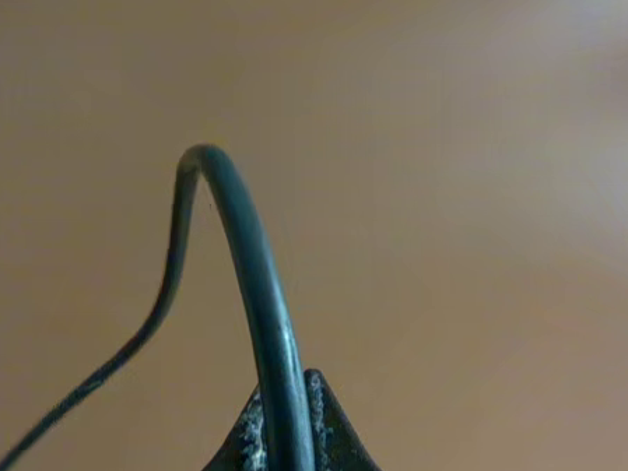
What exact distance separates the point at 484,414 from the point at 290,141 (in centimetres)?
25.3

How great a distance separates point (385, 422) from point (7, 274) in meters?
0.336

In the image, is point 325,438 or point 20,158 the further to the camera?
point 20,158

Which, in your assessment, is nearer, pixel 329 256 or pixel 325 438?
pixel 325 438

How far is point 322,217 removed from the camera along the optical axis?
1.058 feet

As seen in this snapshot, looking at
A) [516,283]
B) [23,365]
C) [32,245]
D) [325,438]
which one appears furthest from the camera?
[23,365]

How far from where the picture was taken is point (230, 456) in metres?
0.060

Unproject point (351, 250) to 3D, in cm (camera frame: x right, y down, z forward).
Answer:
(2.7, 1.1, 32.7)

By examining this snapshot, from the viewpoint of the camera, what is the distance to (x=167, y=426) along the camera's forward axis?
1.311ft

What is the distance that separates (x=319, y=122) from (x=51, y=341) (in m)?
0.299

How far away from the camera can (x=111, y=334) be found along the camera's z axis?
37.6cm

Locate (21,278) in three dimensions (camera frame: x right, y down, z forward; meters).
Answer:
(-0.246, 0.036, 0.370)

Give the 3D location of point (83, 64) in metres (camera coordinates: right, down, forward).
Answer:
(-0.162, -0.120, 0.309)

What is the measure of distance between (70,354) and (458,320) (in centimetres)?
32.4

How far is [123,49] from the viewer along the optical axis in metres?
0.303

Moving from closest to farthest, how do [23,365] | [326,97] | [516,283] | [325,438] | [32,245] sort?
1. [325,438]
2. [326,97]
3. [516,283]
4. [32,245]
5. [23,365]

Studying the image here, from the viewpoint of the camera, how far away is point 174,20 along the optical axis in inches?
11.57

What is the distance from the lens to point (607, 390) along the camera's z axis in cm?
33.8

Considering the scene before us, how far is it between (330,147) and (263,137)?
4.7cm

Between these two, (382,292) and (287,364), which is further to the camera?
(382,292)

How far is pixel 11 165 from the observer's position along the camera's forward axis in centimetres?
34.0

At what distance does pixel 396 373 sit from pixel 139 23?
313 millimetres

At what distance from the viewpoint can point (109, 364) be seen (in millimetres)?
386
